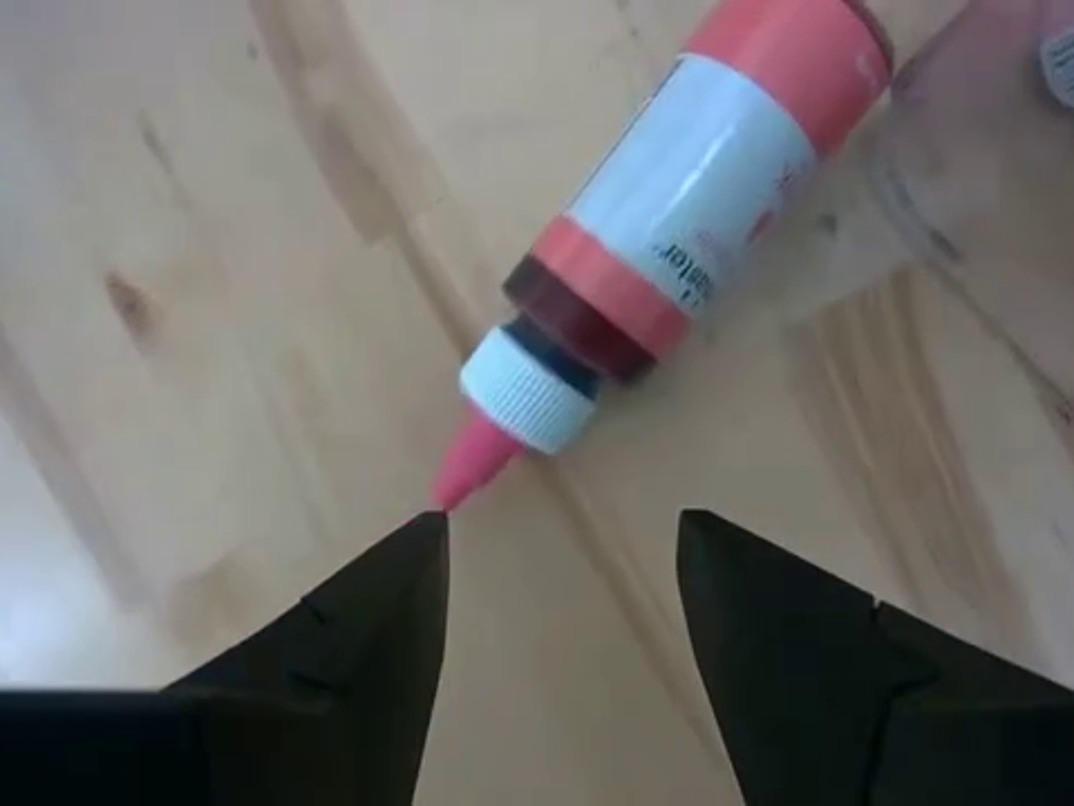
Reading this image like a line of Arabic text, which would you reach first, the white cap near 538,410 or the small bottle near 777,79?
Answer: the small bottle
For a vector drawn from the white cap near 538,410 to the small bottle near 777,79 in image coordinates, does its horizontal component point right or left?
Answer: right
